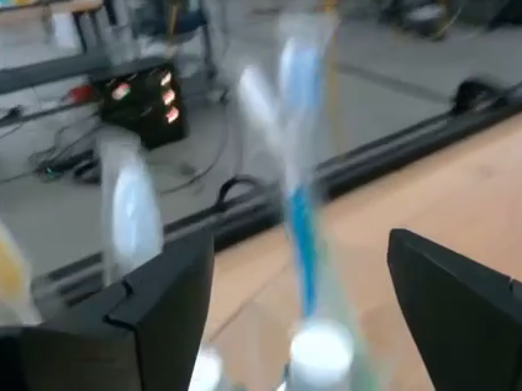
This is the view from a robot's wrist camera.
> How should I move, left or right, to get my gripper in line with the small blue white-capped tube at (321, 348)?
right
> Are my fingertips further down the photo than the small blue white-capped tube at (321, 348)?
no
